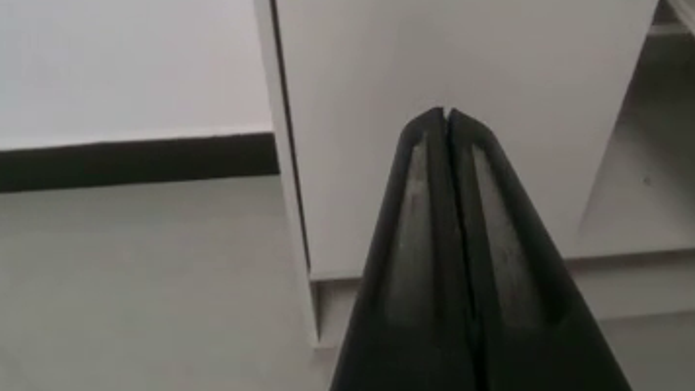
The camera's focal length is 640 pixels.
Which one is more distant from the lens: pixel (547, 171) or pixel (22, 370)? Pixel (22, 370), it's more distant.
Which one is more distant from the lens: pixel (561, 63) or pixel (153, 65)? Pixel (153, 65), it's more distant.
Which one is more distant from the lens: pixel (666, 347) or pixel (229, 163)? Pixel (229, 163), it's more distant.
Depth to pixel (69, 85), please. Roughly 668 mm.
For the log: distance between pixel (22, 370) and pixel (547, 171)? 525 mm or so.
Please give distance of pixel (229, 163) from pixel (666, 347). Best guess: 508 mm.
